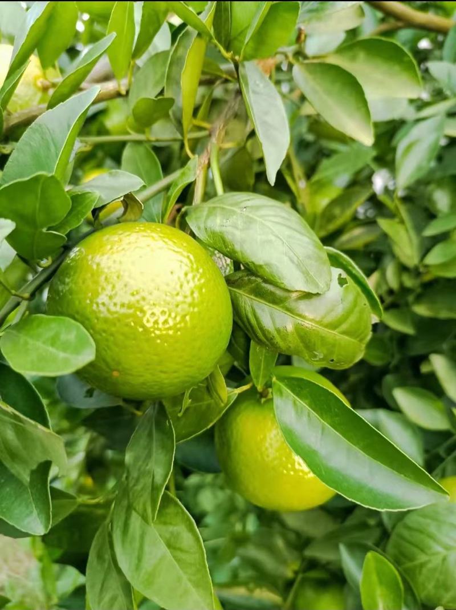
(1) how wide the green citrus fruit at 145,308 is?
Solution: My estimate is 6 cm.
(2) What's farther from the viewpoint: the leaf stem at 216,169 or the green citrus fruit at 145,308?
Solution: The leaf stem lies farther out.
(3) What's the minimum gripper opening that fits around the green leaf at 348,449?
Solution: About 3 cm, judging by the image.
